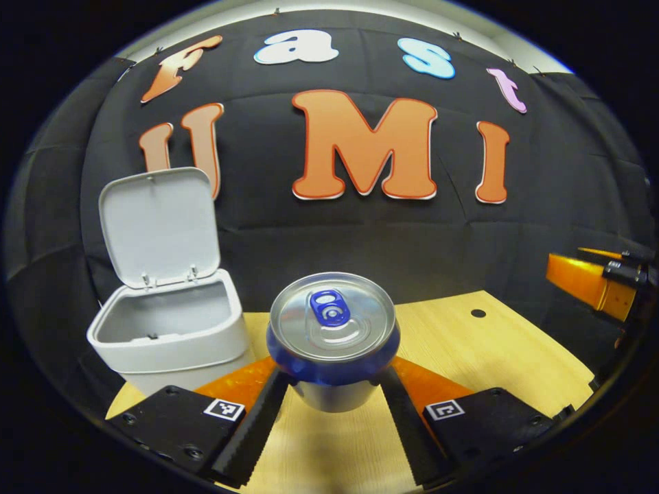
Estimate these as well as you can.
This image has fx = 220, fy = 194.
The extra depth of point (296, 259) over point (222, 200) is 3.4 in.
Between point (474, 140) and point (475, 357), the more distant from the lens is point (474, 140).
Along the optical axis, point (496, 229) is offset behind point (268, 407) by 20.9 in.
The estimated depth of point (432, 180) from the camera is 21.0 in.
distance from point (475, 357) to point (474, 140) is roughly 27.2 in
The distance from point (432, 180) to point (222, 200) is 22.6 in.
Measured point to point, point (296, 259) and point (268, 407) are 21.4 in apart.
